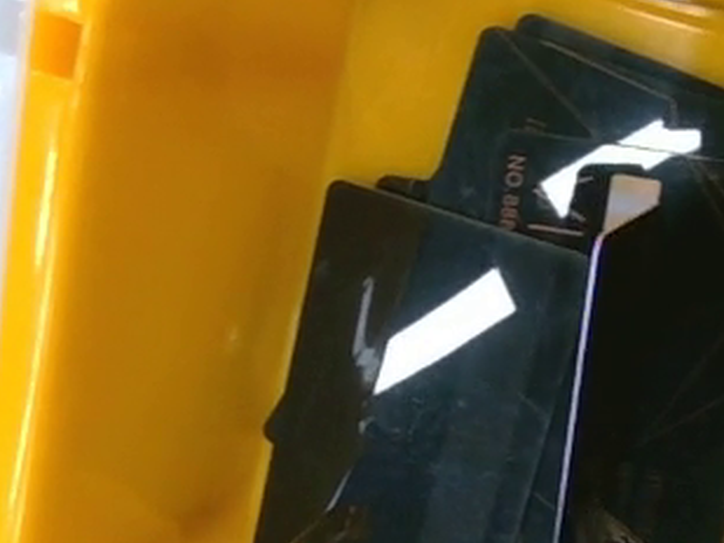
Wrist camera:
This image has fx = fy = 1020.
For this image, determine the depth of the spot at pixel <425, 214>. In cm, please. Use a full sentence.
Measured from the camera, the spot at pixel <425, 214> is 19.0 cm away.
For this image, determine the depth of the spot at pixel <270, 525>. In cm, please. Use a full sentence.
Measured from the camera, the spot at pixel <270, 525> is 21.5 cm away.
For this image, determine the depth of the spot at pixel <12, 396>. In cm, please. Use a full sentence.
Measured from the camera, the spot at pixel <12, 396> is 14.1 cm away.
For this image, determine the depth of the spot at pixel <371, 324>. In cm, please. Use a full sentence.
Measured from the camera, the spot at pixel <371, 324> is 19.7 cm away.
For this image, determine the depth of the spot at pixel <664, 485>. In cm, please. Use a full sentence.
Measured from the camera, the spot at pixel <664, 485> is 18.0 cm away.
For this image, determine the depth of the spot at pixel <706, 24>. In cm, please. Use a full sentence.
Measured from the camera, the spot at pixel <706, 24> is 16.8 cm away.
